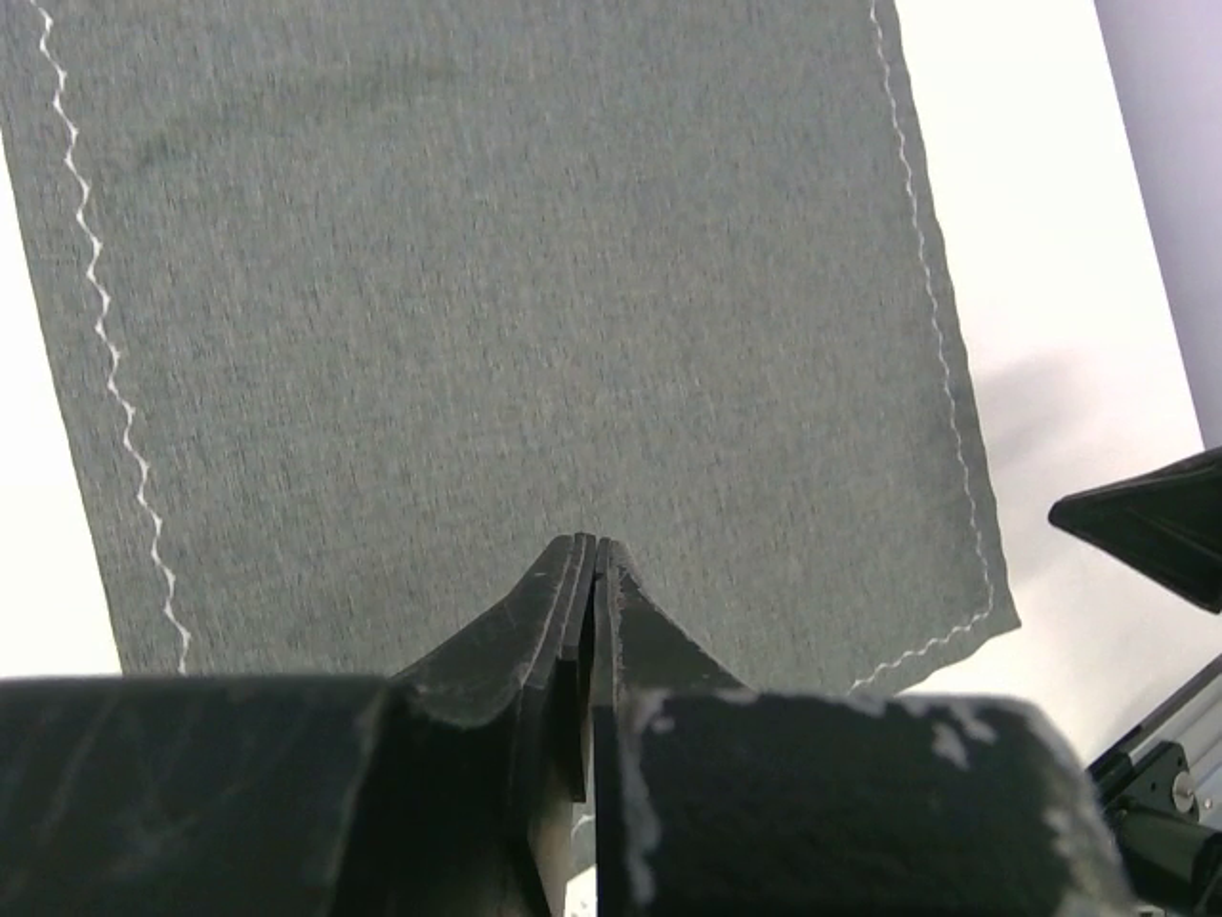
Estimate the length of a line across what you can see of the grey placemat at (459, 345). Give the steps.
Actual size ~ 49.5 cm
Edge pixels: (48, 345), (961, 345)
Apparent size = 961 - 48 = 913 px
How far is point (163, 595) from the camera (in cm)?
28.3
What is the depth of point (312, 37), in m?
0.32
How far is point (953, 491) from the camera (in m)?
0.49
